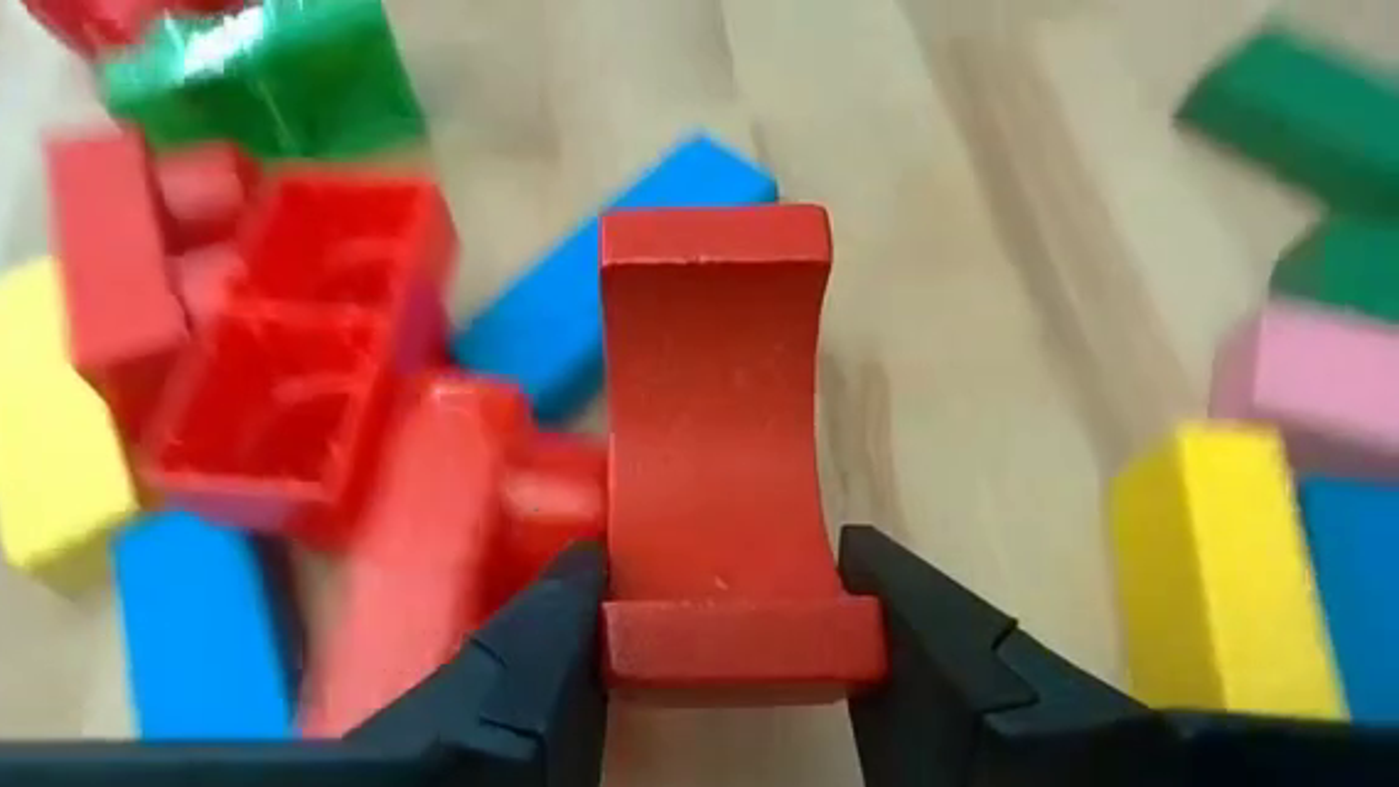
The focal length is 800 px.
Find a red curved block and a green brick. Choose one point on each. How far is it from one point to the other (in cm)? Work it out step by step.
Red curved block: at (416, 603), depth ≈ 10.9 cm
Green brick: at (1287, 102), depth ≈ 16.4 cm
Gap in the image plane ≈ 19.1 cm
Depth gap = 16.4 − 10.9 = 5.5 cm
Total distance = √(gap in the image plane² + depth gap²) = √(19.1² + 5.5²) = 19.9 cm
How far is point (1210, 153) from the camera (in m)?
0.177
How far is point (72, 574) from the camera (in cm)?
14.6
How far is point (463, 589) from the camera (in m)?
0.110
